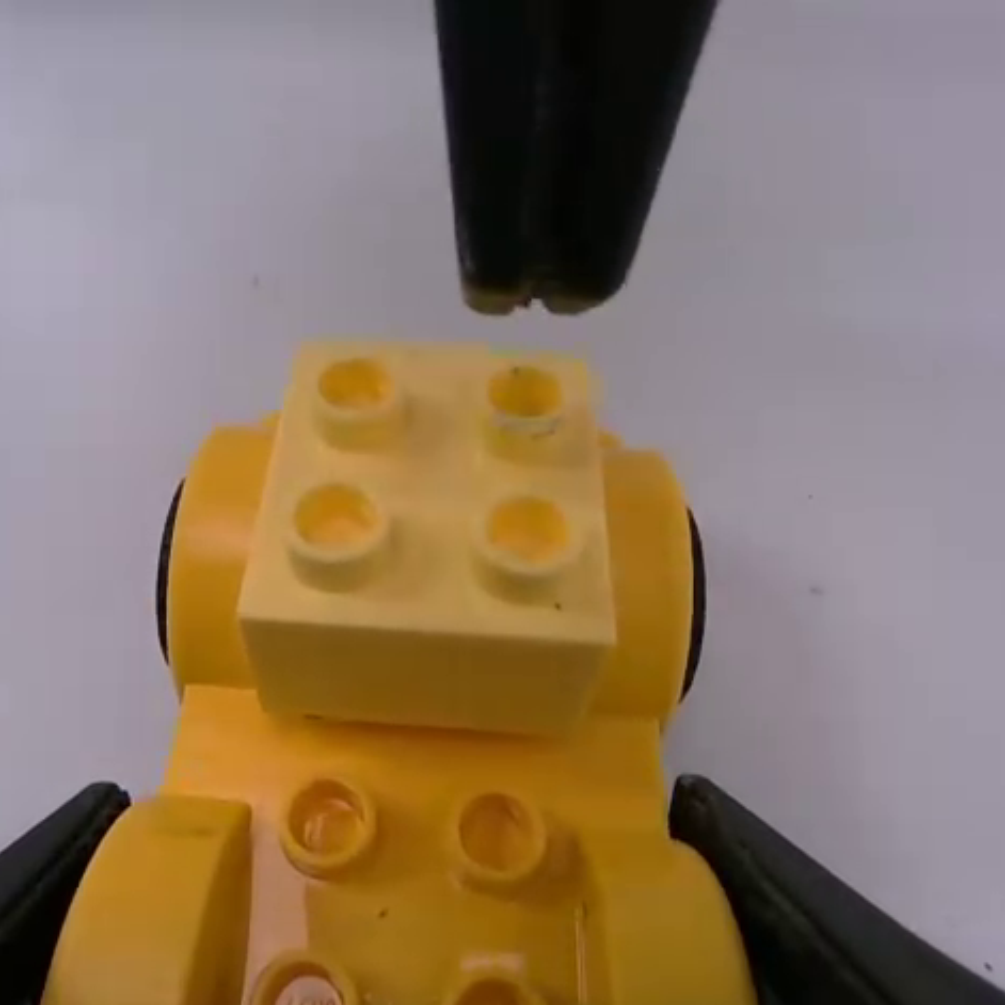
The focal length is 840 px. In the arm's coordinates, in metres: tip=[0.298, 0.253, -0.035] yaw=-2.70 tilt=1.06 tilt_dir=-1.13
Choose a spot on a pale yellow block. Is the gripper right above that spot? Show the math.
Pale yellow block: at (425, 662)
Going straight down, the gripper lands at: (394, 828)
Error right in the picture: about 0.003 m
Error up in the picture: about 0.009 m
Picture right, in the arm's axes = (cos(yaw), sin(yaw)) = (cos(-2.70), sin(-2.70)) = (-0.904, -0.427)
Picture up, in the arm's axes = (-sin(yaw), cos(yaw)) = (0.427, -0.904)
Move = error right * picture right + error up * picture up = 0.003 * (-0.904, -0.427) + 0.009 * (0.427, -0.904) = (0.001, -0.009) m
Goal = tip + move = (0.298, 0.253) + (0.001, -0.009) = (0.299, 0.244) m
Distance to move = sqrt(0.001^2 + (-0.009)^2) = 0.009 m
Lined up (within 0.02 m)? 0.009 < 0.02, so yes
